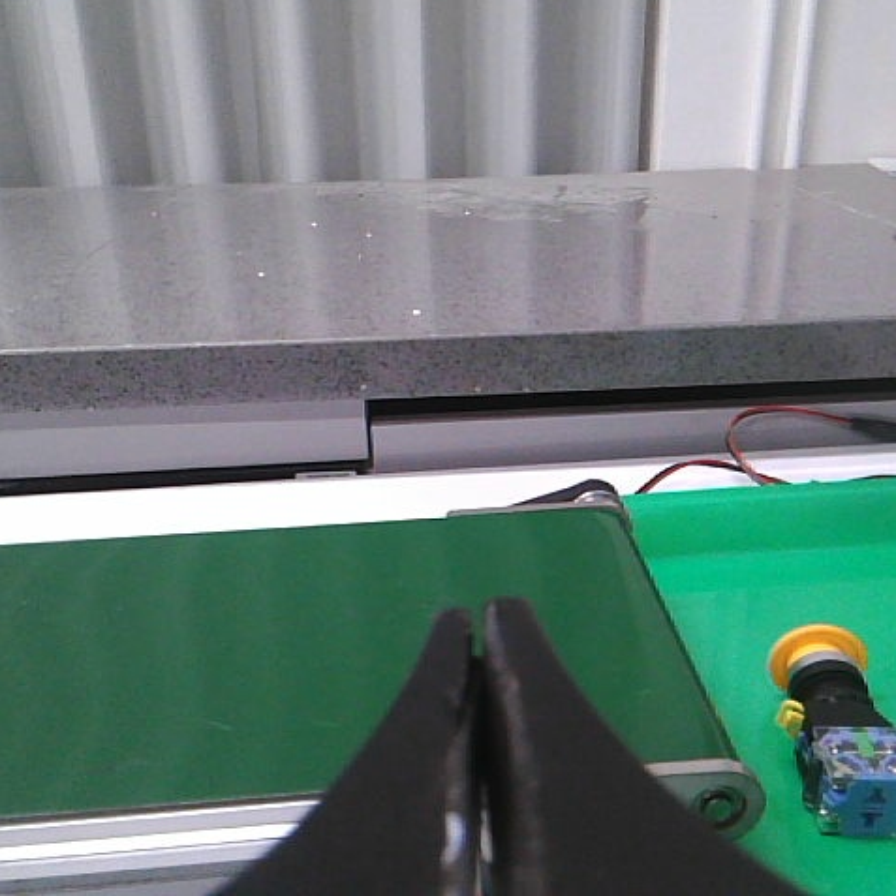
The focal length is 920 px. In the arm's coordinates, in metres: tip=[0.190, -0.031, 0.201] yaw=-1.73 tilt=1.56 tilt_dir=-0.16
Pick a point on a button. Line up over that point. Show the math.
Button: at (844, 731)
Where the gripper would land: below the image
Error right in the image ≈ 0.127 m
Error up in the image ≈ 0.179 m
Image right, in the arm's axes = (cos(yaw), sin(yaw)) = (cos(-1.73), sin(-1.73)) = (-0.159, -0.987)
Image up, in the arm's axes = (-sin(yaw), cos(yaw)) = (0.987, -0.159)
Move = error right · image right + error up · image up = 0.127 · (-0.159, -0.987) + 0.179 · (0.987, -0.159) = (0.156, -0.154) m
New position = tip + move = (0.190, -0.031) + (0.156, -0.154) = (0.346, -0.185) m
Length of the move = √(0.156² + (-0.154)²) = 0.219 m
Lined up before moving (within 0.02 m)? 0.219 ≥ 0.02, so no
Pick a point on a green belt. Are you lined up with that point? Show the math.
Green belt: at (252, 650)
Where the gripper would land: below the image
Error right in the image ≈ -0.085 m
Error up in the image ≈ 0.175 m
Image right, in the arm's axes = (cos(yaw), sin(yaw)) = (cos(-1.73), sin(-1.73)) = (-0.159, -0.987)
Image up, in the arm's axes = (-sin(yaw), cos(yaw)) = (0.987, -0.159)
Move = error right · image right + error up · image up = -0.085 · (-0.159, -0.987) + 0.175 · (0.987, -0.159) = (0.186, 0.056) m
New position = tip + move = (0.190, -0.031) + (0.186, 0.056) = (0.376, 0.025) m
Length of the move = √(0.186² + 0.056²) = 0.194 m
Lined up (within 0.02 m)? 0.194 ≥ 0.02, so no
